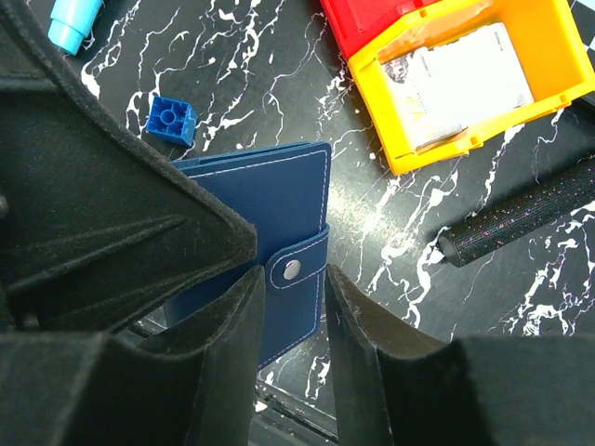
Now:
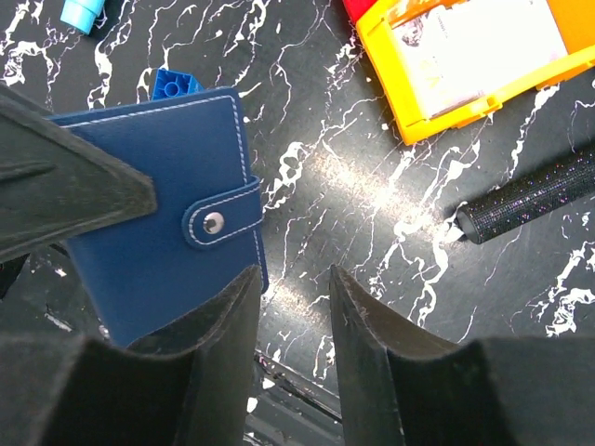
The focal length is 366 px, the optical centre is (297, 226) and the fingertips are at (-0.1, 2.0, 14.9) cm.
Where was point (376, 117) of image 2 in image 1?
[365, 147]
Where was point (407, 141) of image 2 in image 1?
[395, 172]
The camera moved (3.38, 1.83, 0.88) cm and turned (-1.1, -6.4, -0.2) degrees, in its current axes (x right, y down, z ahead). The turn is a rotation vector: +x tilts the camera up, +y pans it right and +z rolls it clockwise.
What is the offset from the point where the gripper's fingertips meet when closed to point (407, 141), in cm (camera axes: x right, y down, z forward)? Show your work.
Match in image 1: (395, 172)
Lens distortion: small
With the camera's turn undone = (395, 172) rotated by (1.1, 6.4, 0.2) degrees = (441, 163)
Parallax in x = 441 - 407 = 34 px
Pixels from centre = 441 - 297 = 144 px
Depth = (focal length × move right - pixels from centre × move ahead) / parallax = (366 × 3.38 - 144 × 0.88) / 34 = (1237.08 - 126.72) / 34 = 1110.36 / 34 = 32.7 cm
Right of the camera = (x - centre x) × depth / focal length = (407 - 297) × 32.7 / 366 = 9.8 cm
Down from the camera = (y - centre y) × depth / focal length = (141 - 226) × 32.7 / 366 = -7.6 cm
From the fingertips = (right, down, depth) - fingertips = (9.8, -7.6, 32.7) - (-0.1, 2.0, 14.9) = (9.9, -9.6, 17.8) cm
Would closing now pinch that exact spot? no
